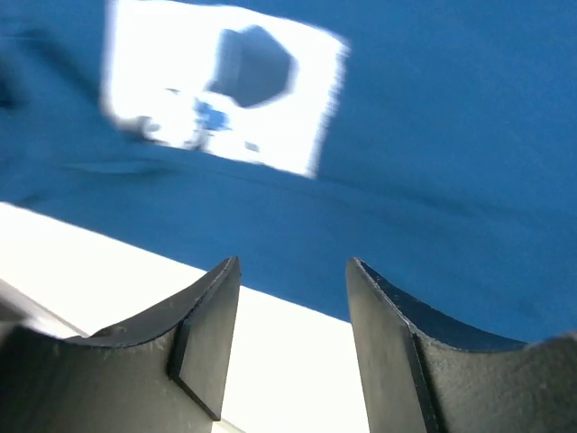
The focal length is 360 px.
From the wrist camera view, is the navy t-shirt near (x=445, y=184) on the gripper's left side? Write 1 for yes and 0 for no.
0

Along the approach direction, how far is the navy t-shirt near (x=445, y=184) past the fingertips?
About 7.9 centimetres.

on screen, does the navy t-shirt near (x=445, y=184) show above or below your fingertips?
Above.

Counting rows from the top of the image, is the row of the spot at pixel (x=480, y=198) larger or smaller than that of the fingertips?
Smaller.

